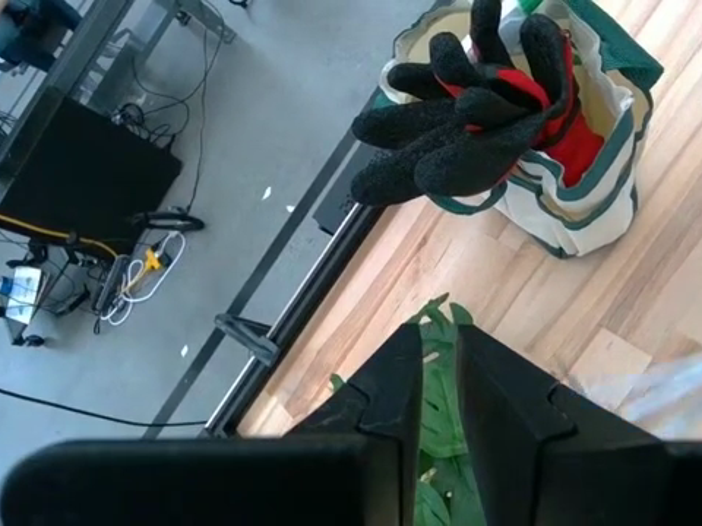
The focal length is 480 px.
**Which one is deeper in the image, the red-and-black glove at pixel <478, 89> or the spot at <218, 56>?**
The spot at <218, 56>

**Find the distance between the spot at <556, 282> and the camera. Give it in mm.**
Around 385 mm

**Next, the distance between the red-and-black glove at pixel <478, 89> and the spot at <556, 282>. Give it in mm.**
Around 198 mm

